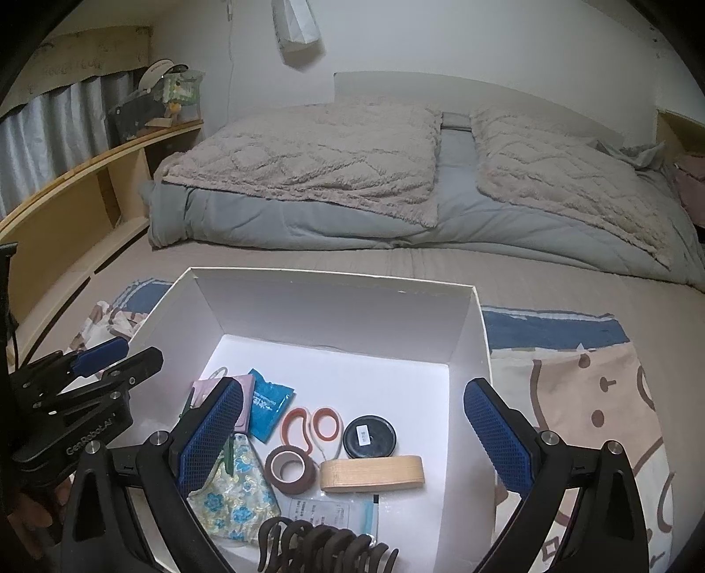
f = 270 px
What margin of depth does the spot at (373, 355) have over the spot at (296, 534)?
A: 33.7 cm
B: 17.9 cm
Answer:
B: 17.9 cm
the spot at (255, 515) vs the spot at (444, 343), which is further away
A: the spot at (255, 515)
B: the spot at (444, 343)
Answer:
B: the spot at (444, 343)
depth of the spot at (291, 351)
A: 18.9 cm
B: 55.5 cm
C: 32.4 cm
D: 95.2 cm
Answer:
C: 32.4 cm
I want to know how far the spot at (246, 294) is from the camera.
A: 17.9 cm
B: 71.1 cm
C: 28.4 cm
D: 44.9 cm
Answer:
C: 28.4 cm
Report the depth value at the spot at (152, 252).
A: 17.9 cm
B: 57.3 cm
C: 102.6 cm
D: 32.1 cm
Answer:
B: 57.3 cm
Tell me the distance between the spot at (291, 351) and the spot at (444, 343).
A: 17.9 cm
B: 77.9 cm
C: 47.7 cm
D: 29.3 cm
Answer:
A: 17.9 cm
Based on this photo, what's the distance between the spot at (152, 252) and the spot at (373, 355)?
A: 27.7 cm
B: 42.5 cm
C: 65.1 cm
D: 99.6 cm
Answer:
C: 65.1 cm
